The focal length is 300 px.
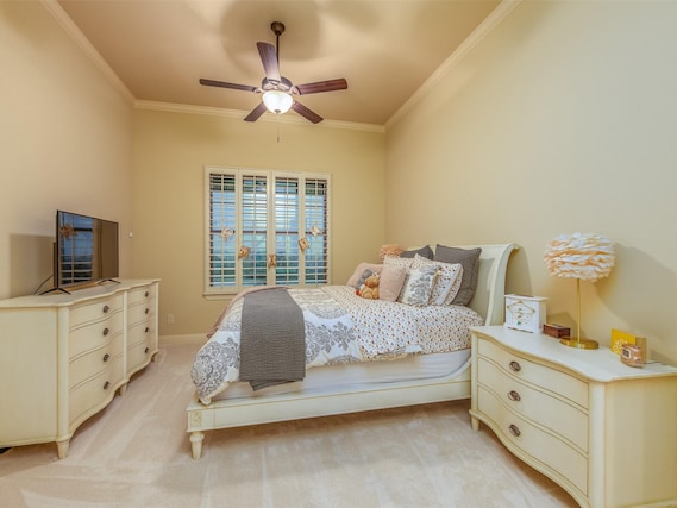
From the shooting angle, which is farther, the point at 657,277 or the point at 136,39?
the point at 136,39

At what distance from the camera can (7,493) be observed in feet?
4.82

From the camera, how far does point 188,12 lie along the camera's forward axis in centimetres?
242

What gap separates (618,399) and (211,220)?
421 cm

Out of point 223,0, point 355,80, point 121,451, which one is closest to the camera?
point 121,451

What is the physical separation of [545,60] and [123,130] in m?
4.31

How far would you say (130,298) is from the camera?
266cm

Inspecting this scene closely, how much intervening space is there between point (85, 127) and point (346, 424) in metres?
3.50

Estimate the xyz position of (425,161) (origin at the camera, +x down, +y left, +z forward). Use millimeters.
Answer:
(-1112, -1036, 3631)

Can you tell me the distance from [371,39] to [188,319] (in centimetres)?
388

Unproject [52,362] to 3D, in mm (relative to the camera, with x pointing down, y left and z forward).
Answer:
(620, 1639, 1700)

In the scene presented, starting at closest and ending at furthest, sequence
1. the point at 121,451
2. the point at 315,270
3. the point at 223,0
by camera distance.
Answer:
the point at 121,451 < the point at 223,0 < the point at 315,270

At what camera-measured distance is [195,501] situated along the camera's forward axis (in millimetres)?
1452

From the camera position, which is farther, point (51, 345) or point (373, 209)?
point (373, 209)

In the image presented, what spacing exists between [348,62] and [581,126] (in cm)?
219

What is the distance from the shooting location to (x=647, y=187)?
1561mm

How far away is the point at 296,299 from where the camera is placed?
2.58 m

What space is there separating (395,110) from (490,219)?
2337 millimetres

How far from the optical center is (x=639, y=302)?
159cm

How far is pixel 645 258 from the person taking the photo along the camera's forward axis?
1.57 meters

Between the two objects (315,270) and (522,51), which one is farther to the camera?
(315,270)

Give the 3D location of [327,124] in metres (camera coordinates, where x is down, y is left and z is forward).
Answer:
(-1.93, 0.16, 4.48)

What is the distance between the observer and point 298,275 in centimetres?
445
